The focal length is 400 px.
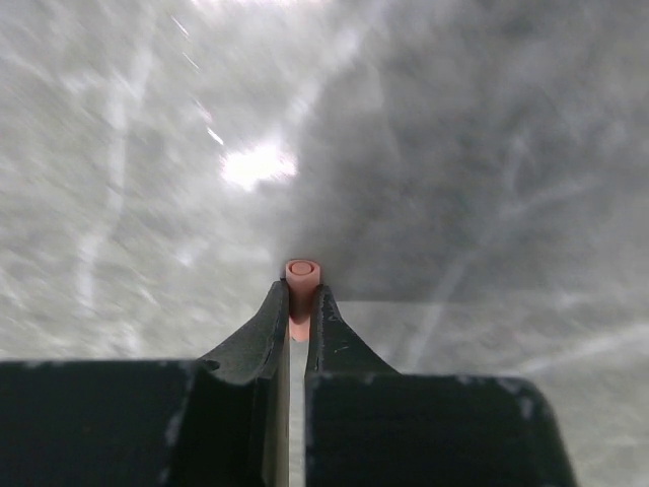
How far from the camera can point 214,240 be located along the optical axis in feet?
0.481

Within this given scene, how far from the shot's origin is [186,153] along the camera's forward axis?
129mm

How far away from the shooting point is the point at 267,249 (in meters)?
0.145

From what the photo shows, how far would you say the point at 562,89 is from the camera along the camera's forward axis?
0.105 meters

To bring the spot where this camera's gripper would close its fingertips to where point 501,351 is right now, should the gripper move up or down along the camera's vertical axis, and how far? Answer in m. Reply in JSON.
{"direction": "down", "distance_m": 0.024}

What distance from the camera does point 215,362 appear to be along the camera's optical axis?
76 mm

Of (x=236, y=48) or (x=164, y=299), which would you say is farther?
(x=164, y=299)

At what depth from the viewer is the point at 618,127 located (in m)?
0.108

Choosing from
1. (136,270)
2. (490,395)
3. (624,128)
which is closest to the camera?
(490,395)

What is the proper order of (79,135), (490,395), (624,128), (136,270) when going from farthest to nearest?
(136,270), (79,135), (624,128), (490,395)

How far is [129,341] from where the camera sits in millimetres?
183

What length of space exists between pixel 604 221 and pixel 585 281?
2.4cm

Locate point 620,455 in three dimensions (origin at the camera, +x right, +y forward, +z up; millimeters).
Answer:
(138, 183, -97)

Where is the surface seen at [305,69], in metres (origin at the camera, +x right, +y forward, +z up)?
(-0.005, 0.111, 0.050)

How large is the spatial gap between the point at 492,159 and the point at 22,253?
182mm

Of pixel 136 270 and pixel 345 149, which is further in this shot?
pixel 136 270

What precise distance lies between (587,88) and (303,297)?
0.099m

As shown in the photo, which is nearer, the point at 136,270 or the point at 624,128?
the point at 624,128

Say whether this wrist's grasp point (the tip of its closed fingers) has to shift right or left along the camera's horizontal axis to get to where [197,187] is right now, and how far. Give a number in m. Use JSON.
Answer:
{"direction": "left", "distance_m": 0.037}

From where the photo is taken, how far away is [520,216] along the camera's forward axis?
4.96 inches

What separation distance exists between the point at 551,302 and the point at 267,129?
0.381ft

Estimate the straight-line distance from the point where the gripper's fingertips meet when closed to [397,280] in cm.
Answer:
3.4

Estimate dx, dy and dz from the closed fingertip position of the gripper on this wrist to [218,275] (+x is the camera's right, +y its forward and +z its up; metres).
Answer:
(-0.035, 0.006, 0.006)

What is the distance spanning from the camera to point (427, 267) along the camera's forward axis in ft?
0.462

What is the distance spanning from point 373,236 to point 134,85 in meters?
0.089

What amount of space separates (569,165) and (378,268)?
0.221 feet

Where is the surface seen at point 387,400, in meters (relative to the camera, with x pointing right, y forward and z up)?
(0.005, 0.032, -0.012)
